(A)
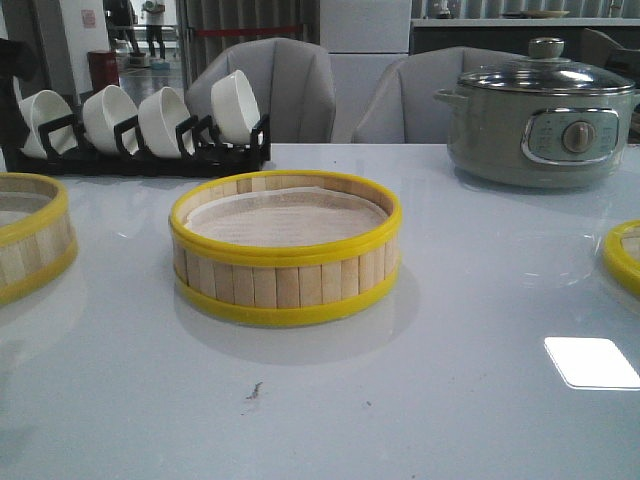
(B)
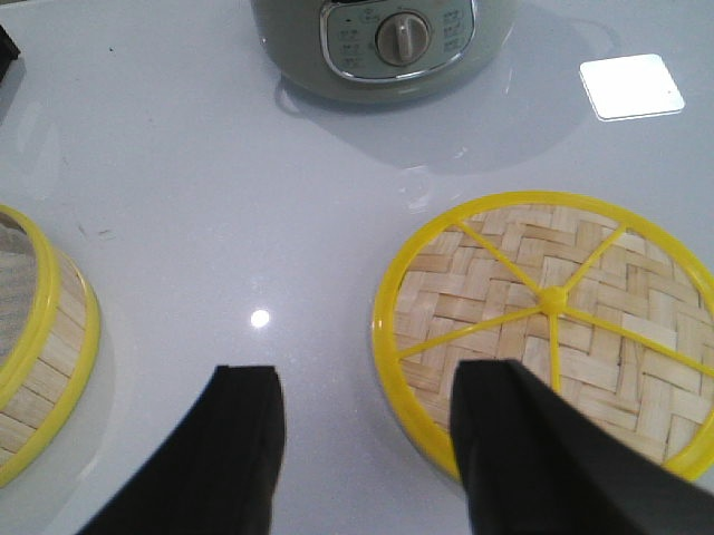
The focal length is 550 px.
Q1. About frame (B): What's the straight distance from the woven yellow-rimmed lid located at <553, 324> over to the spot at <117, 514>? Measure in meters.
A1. ~0.299 meters

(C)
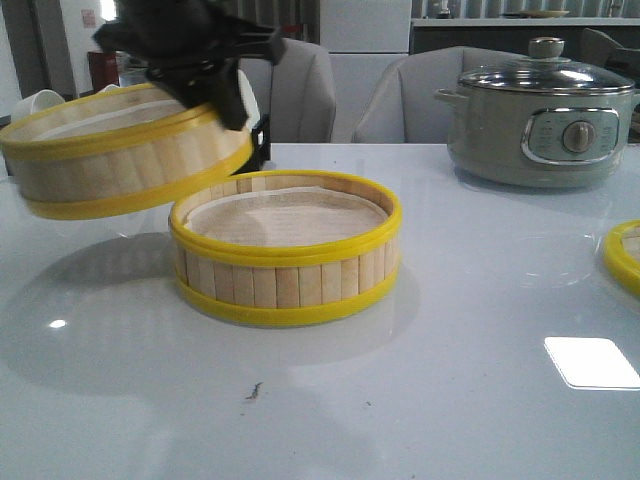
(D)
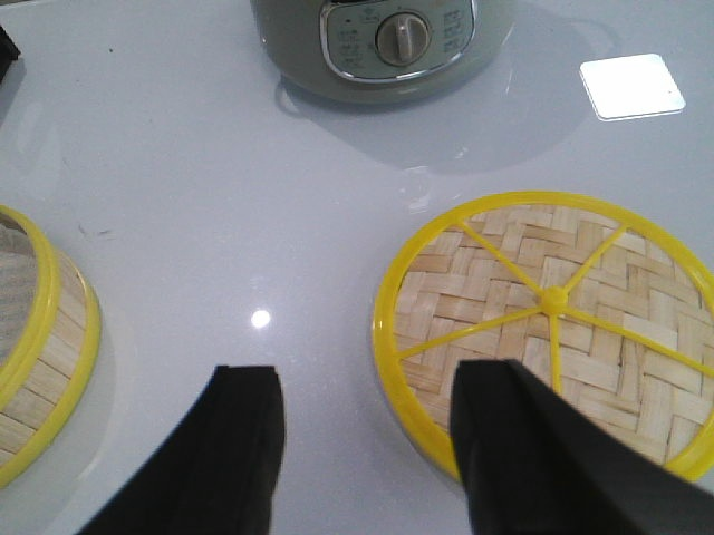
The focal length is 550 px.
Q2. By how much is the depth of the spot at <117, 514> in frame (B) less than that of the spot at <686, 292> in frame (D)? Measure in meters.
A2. 0.277 meters

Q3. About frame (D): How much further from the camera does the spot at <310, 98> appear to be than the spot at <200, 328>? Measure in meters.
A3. ~0.133 meters

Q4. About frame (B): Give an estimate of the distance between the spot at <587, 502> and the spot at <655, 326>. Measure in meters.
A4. ~0.298 meters

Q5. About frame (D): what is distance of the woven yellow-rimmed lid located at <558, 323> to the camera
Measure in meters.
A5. ~0.328 meters

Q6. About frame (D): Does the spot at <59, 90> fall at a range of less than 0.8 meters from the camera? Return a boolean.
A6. True

